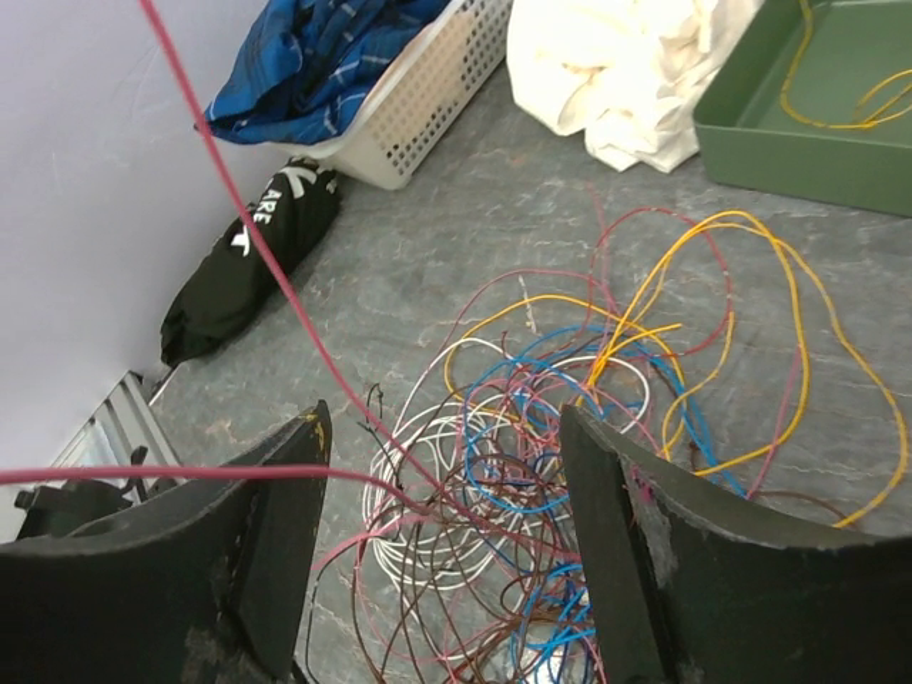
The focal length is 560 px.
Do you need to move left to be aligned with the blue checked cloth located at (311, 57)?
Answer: Yes.
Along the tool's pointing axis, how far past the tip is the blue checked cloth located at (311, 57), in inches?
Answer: Approx. 16.6 inches.
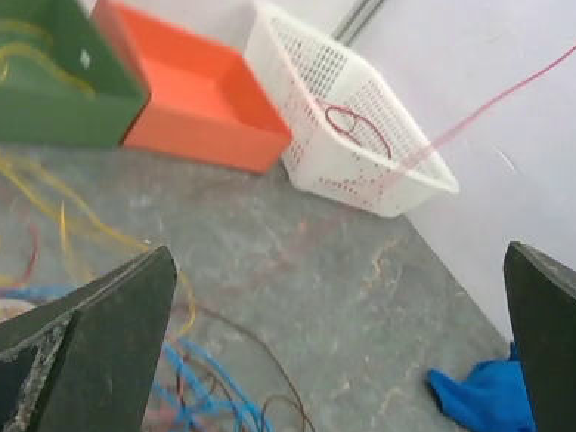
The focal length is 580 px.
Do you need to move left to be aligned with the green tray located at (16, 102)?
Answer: Yes.
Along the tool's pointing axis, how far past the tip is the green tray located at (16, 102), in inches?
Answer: Approx. 9.8 inches.
